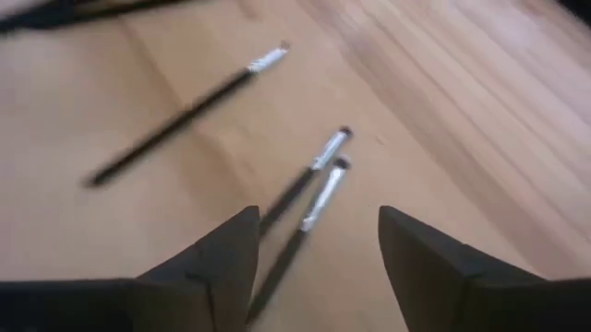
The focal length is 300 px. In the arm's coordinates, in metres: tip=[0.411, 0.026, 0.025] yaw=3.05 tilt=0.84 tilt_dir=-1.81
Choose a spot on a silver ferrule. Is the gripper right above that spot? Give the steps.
Silver ferrule: pixel (323, 196)
Spot straight below the gripper: (301, 241)
Gap right in the picture ≈ 0.012 m
Gap up in the picture ≈ 0.023 m
Picture right, in the arm's axes = (cos(yaw), sin(yaw)) = (cos(3.05), sin(3.05)) = (-0.996, 0.091)
Picture up, in the arm's axes = (-sin(yaw), cos(yaw)) = (-0.091, -0.996)
Move = gap right × picture right + gap up × picture up = 0.012 × (-0.996, 0.091) + 0.023 × (-0.091, -0.996) = (-0.014, -0.022) m
Target = tip + move = (0.411, 0.026) + (-0.014, -0.022) = (0.397, 0.004) m
Length of the move = √((-0.014)² + (-0.022)²) = 0.026 m
Lined up (within 0.02 m)? 0.026 ≥ 0.02, so no
